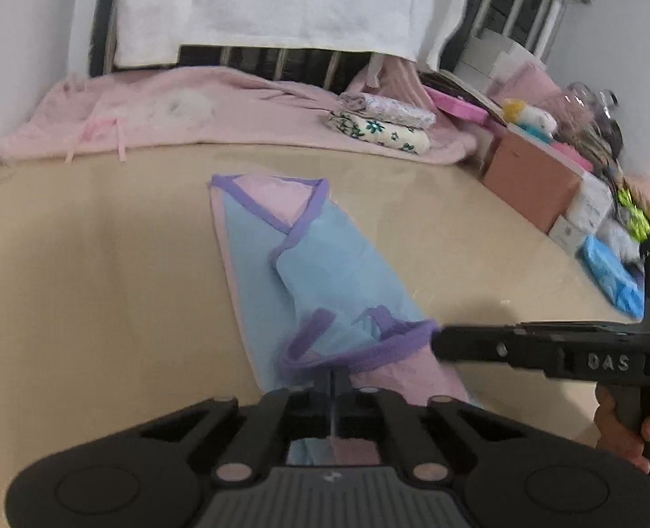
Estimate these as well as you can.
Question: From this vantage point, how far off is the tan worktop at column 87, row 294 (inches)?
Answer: 7.2

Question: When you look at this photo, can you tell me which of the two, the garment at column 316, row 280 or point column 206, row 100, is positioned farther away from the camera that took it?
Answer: point column 206, row 100

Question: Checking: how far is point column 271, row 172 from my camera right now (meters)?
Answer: 0.390

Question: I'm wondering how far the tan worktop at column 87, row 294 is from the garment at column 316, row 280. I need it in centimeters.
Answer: 16.2

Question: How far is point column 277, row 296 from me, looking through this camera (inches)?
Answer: 8.5

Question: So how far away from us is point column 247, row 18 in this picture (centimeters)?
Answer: 53.7

